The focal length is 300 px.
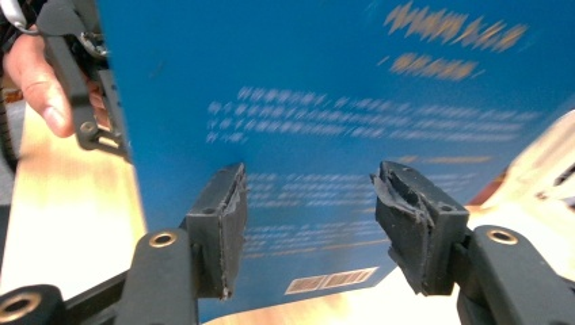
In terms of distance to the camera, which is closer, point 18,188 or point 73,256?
point 73,256

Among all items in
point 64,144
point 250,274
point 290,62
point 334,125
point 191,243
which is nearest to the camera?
point 191,243

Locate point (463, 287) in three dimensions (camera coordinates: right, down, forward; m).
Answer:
(0.040, 0.029, 0.067)

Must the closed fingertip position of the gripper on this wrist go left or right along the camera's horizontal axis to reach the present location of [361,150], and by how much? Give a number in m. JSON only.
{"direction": "right", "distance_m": 0.022}

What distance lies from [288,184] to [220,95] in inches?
2.05

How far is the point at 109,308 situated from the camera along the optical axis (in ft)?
0.217

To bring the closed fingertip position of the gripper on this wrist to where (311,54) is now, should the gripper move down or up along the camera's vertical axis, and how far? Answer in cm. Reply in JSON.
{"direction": "up", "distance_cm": 3.9}

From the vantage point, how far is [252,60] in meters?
0.085

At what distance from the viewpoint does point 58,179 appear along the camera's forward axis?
0.873 feet

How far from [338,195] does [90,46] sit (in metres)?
0.146

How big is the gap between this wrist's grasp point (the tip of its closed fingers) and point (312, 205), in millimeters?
33

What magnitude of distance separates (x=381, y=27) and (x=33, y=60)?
0.638 ft

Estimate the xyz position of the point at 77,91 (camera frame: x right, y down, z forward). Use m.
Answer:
(-0.111, -0.038, 0.156)

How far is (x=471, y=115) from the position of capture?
12.4 cm

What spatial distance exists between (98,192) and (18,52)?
12.9 cm

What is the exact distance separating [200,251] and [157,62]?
5.1cm

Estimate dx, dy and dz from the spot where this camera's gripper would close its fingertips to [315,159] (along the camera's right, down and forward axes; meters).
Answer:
(0.003, -0.008, 0.007)

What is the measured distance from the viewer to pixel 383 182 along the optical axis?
9.6 cm

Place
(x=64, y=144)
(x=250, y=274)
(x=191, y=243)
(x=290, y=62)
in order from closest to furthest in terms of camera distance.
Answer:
(x=191, y=243)
(x=290, y=62)
(x=250, y=274)
(x=64, y=144)

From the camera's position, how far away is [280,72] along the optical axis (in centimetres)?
8.9

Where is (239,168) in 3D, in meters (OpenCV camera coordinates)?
(-0.016, 0.002, 0.100)

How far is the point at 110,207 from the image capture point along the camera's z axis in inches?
10.08

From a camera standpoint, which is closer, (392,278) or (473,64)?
(473,64)

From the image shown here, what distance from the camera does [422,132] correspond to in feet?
0.405

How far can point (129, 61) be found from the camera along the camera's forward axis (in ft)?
0.253

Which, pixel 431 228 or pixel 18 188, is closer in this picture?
pixel 431 228
